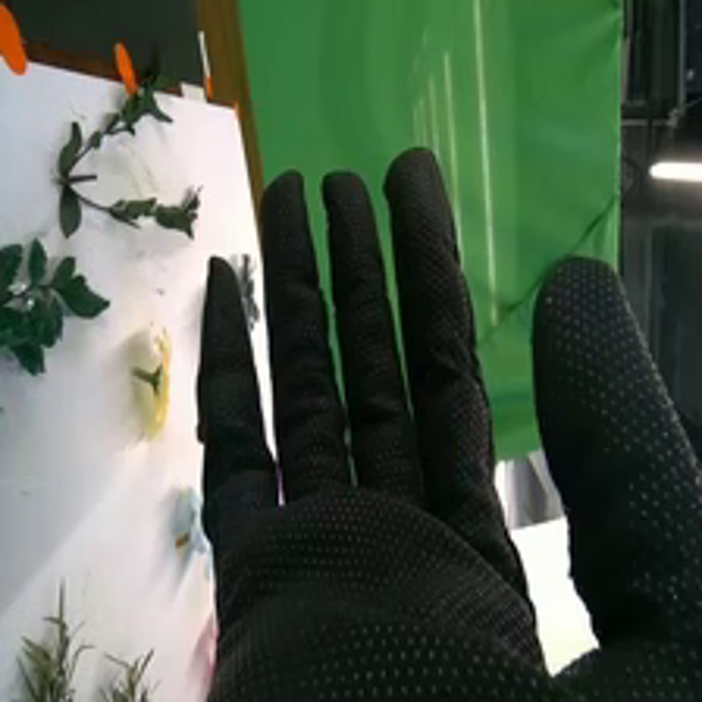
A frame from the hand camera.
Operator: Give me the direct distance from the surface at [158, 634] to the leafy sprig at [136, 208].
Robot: Straight line: 16.0 centimeters.
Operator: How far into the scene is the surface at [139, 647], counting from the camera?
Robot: It's roughly 21.0 centimeters from the lens.
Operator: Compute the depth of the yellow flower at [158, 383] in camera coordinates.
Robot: I'd estimate 24.2 centimeters.
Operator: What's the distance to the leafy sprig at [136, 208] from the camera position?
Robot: It's 24.3 centimeters away.
